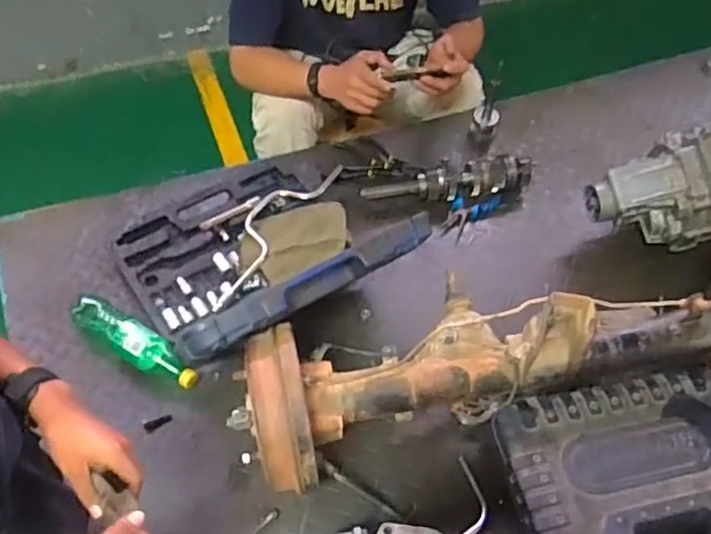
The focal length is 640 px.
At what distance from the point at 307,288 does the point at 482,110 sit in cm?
75.0

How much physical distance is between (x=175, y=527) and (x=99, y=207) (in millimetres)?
659

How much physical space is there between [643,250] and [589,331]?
44.9cm

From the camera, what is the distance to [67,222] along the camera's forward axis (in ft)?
4.070

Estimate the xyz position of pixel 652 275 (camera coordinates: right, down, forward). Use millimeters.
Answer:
(561, 21, 1207)

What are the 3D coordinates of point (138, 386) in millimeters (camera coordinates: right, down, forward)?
(-358, 202, 1048)

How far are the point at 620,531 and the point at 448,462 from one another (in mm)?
277

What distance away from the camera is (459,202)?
1290 millimetres

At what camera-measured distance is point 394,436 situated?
1016 mm

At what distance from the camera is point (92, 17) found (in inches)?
103.04

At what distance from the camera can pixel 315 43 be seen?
1.567m

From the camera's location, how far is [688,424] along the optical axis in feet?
3.088

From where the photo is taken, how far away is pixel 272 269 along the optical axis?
1114mm

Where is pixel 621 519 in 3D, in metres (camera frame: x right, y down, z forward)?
(0.367, 0.347, 0.835)

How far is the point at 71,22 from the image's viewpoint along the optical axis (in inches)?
101.55

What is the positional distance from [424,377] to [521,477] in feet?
0.662

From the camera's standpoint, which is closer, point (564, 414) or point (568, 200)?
point (564, 414)

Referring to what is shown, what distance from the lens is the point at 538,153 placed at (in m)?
1.398

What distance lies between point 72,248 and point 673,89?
1.378 metres

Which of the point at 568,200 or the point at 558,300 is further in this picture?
the point at 568,200
